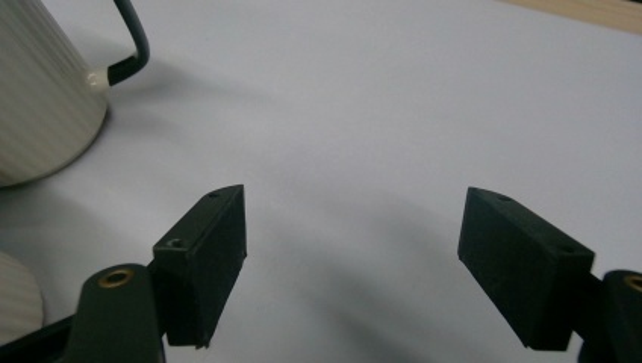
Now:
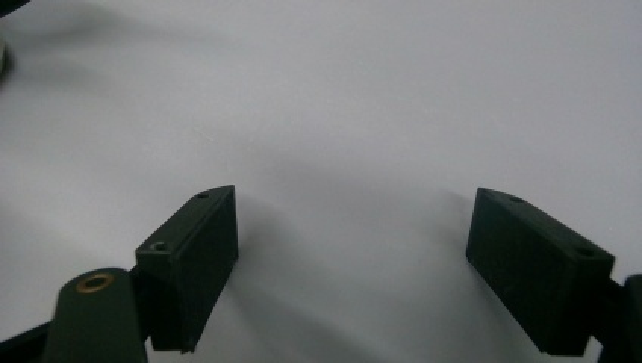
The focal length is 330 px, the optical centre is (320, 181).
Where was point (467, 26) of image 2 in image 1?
[466, 90]
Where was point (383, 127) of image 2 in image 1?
[392, 178]
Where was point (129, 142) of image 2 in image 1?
[197, 182]
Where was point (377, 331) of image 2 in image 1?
[378, 337]
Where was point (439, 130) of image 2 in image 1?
[436, 182]
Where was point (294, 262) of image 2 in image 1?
[319, 282]
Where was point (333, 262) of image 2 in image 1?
[348, 283]
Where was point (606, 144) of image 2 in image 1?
[571, 200]
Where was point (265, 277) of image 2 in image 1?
[298, 292]
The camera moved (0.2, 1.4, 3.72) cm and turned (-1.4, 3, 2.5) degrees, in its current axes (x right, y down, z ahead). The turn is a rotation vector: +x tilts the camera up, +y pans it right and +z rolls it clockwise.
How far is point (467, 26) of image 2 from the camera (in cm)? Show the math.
Same point in image 1: (466, 90)
Lens distortion: small
Without the rotation = (466, 90) rotated by (1.4, -3, -2.5) degrees = (443, 77)
Disparity in y = 77 - 26 = 51 px
Pixels from centre = 77 - 181 = -104 px
Depth = (focal length · move down - pixels from centre · move ahead) / disparity = (330 · 1.4 - (-104) · 3.72) / 51 = (462 - (-386.88)) / 51 = 848.88 / 51 = 16.6 cm
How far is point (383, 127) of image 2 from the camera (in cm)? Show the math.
Same point in image 1: (392, 178)
Lens distortion: small
Without the rotation = (392, 178) rotated by (1.4, -3, -2.5) degrees = (374, 167)
Disparity in y = 167 - 127 = 40 px
Pixels from centre = 167 - 181 = -14 px
Depth = (focal length · move down - pixels from centre · move ahead) / disparity = (330 · 1.4 - (-14) · 3.72) / 40 = (462 - (-52.08)) / 40 = 514.08 / 40 = 12.9 cm
